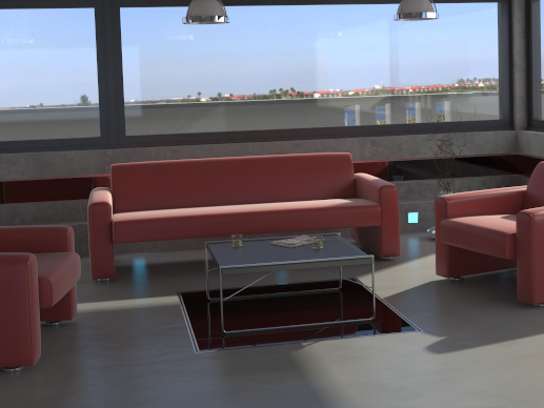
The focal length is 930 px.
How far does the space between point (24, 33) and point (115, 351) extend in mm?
4346

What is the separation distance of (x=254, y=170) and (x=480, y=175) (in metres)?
2.69

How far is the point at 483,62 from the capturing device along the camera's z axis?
9.83 m

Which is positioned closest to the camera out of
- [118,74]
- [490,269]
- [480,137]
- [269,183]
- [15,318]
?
[15,318]

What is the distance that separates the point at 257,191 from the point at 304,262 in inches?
99.9

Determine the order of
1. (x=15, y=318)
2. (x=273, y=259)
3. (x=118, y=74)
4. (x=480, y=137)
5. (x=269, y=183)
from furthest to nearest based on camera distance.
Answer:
1. (x=480, y=137)
2. (x=118, y=74)
3. (x=269, y=183)
4. (x=273, y=259)
5. (x=15, y=318)

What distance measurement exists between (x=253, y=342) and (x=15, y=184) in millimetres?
4086

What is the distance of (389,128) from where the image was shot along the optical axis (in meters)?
9.69

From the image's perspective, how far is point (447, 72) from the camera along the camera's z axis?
385 inches

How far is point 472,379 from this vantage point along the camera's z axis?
497 centimetres

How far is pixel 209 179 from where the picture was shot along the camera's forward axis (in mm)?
8495

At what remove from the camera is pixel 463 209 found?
714 centimetres

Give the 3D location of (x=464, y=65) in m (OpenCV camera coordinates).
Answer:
(2.06, -1.48, 9.80)

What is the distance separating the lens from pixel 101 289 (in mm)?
7466

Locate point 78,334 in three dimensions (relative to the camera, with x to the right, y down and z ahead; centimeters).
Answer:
(-125, 84, 619)

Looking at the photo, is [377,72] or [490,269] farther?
[377,72]

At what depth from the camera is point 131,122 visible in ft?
30.5

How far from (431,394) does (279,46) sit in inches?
212

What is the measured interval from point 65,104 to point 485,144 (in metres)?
4.33

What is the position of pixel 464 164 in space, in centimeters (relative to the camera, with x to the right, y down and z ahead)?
(204, -42, 978)

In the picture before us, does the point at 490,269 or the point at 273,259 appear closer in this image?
the point at 273,259

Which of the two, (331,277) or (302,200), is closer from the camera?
(331,277)

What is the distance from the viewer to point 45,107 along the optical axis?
9.14m
